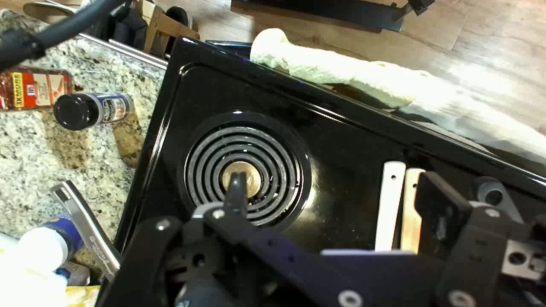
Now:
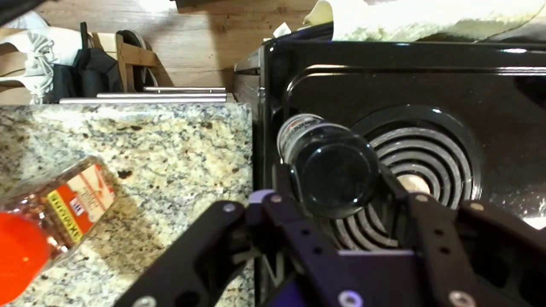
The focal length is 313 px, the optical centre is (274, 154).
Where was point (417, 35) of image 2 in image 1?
[319, 78]
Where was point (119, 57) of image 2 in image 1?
[152, 23]
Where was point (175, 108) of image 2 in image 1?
[126, 59]
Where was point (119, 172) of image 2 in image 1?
[75, 85]
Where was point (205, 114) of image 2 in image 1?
[143, 71]
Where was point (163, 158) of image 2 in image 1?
[106, 88]
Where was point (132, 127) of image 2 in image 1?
[94, 60]
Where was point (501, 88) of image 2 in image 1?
[340, 131]
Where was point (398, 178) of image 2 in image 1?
[237, 162]
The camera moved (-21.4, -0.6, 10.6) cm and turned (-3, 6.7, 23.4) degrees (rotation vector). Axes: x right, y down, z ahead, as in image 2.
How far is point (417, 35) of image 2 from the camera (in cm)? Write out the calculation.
Match in image 1: (319, 78)
Lens distortion: small
With the camera's turn undone = (319, 78) rotated by (3, -6.7, -23.4) degrees = (246, 57)
Shift in x = 246 - 417 = -171 px
Pixels from centre = 246 - 274 = -28 px
Depth = (focal length * move right - pixels from centre * move ahead) / shift = (313 * (-21.4) - (-28) * 10.6) / (-171) = (-6698.2 - (-296.8)) / (-171) = -6401.4 / (-171) = 37.4 cm
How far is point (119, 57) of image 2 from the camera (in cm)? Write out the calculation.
Match in image 1: (152, 23)
Lens distortion: small
With the camera's turn undone = (152, 23) rotated by (3, -6.7, -23.4) degrees = (55, 67)
Shift in x = 55 - 119 = -64 px
Pixels from centre = 55 - 274 = -219 px
Depth = (focal length * move right - pixels from centre * move ahead) / shift = (313 * (-21.4) - (-219) * 10.6) / (-64) = (-6698.2 - (-2321.4)) / (-64) = -4376.8 / (-64) = 68.4 cm
